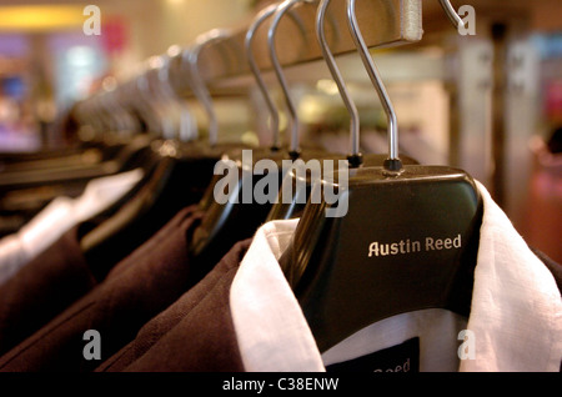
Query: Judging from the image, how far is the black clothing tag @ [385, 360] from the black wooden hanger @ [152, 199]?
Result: 24.2 centimeters
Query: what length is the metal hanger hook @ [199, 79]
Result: 9.4 centimeters
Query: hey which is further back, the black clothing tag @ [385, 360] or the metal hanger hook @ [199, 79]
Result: the metal hanger hook
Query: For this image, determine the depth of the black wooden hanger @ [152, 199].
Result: 64.9 centimeters
